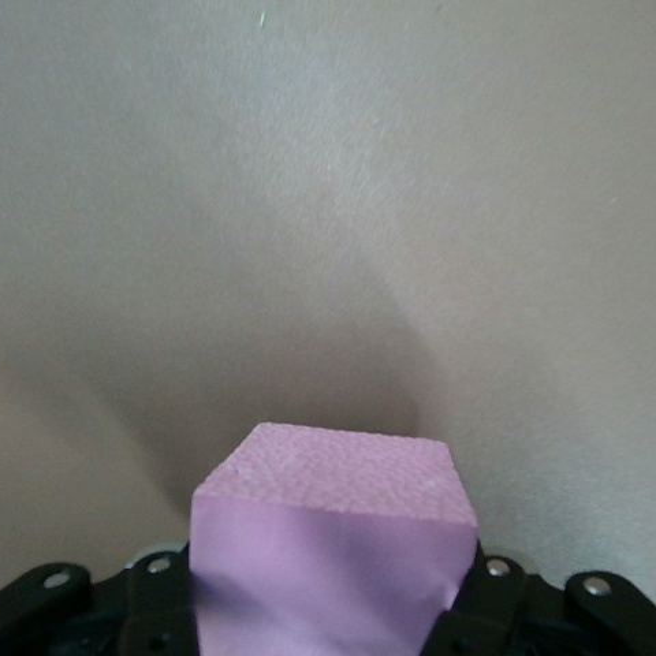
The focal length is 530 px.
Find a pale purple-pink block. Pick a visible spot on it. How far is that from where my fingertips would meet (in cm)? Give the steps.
Where the fingertips would meet: at (342, 534), depth ~ 16.4 cm
Pale purple-pink block: at (334, 539), depth ~ 10.6 cm
Ahead = object depth - fingertip depth = 10.6 - 16.4 = -5.8 cm
Right of the fingertips ~ 0.2 cm
Down from the fingertips ~ -2.1 cm
Straight-line distance = sqrt(ahead**2 + right**2 + down**2) = sqrt((-5.8)**2 + 0.2**2 + (-2.1)**2) = 6.2 cm
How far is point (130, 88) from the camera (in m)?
0.171
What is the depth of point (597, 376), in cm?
17.8
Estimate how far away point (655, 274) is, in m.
0.175
